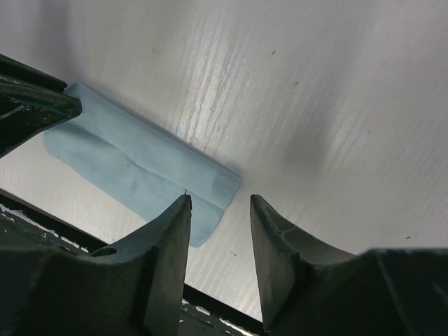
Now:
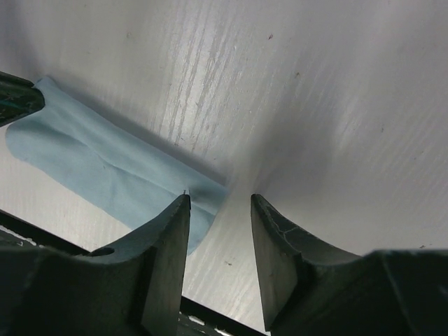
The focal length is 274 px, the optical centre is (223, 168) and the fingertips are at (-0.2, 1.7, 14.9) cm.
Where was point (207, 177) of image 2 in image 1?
[217, 173]
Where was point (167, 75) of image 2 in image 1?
[185, 83]
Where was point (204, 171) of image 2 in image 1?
[215, 168]
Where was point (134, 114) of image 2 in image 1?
[155, 117]
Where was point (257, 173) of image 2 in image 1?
[261, 170]
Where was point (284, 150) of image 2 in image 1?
[285, 149]
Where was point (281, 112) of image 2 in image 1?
[282, 116]
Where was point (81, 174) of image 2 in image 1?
[106, 171]
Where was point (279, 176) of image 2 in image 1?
[281, 172]
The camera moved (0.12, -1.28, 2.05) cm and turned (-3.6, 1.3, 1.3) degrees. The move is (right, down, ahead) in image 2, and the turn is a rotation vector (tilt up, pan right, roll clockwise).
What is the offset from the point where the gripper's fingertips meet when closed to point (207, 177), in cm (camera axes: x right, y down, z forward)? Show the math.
Match in image 1: (217, 173)
Lens distortion: small
Without the rotation = (217, 173) rotated by (3.6, -1.3, -1.3) degrees = (211, 156)
Disparity in y = 156 - 177 = -21 px
Pixels from centre = 156 - 168 = -12 px
Depth = (focal length * move down - pixels from centre * move ahead) / disparity = (274 * (-1.28) - (-12) * 2.05) / (-21) = (-350.72 - (-24.6)) / (-21) = -326.12 / (-21) = 15.5 cm
Right of the camera = (x - centre x) * depth / focal length = (207 - 223) * 15.5 / 274 = -0.9 cm
Down from the camera = (y - centre y) * depth / focal length = (177 - 168) * 15.5 / 274 = 0.5 cm
From the fingertips = (right, down, depth) - fingertips = (-0.9, 0.5, 15.5) - (-0.2, 1.7, 14.9) = (-0.7, -1.2, 0.6) cm
Would closing now pinch that exact spot? maybe
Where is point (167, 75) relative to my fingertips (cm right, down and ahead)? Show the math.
Match in image 1: (185, 83)
Lens distortion: small, but the point shifts too little to triangulate reliably
Depth by eye ≈ 13.8 cm
Right of the camera = (x - centre x) * depth / focal length = (167 - 223) * 13.8 / 274 = -2.8 cm
Down from the camera = (y - centre y) * depth / focal length = (75 - 168) * 13.8 / 274 = -4.7 cm
From the fingertips = (right, down, depth) - fingertips = (-2.8, -4.7, 13.8) - (-0.2, 1.7, 14.9) = (-2.6, -6.4, -1.1) cm
Would closing now pinch that exact spot? no
